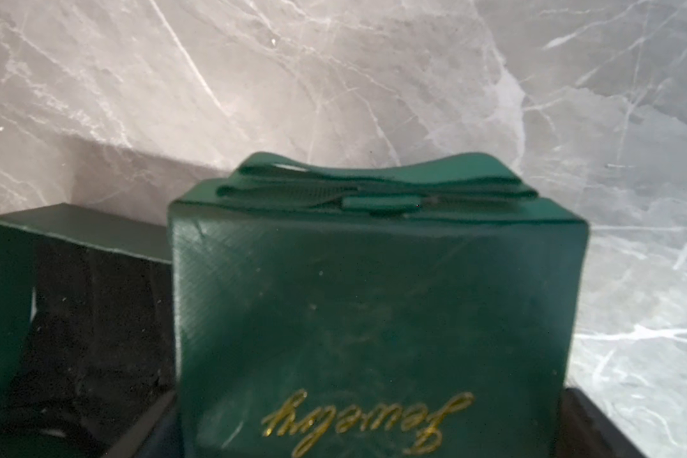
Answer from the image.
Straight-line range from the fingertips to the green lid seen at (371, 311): 2.4 cm.
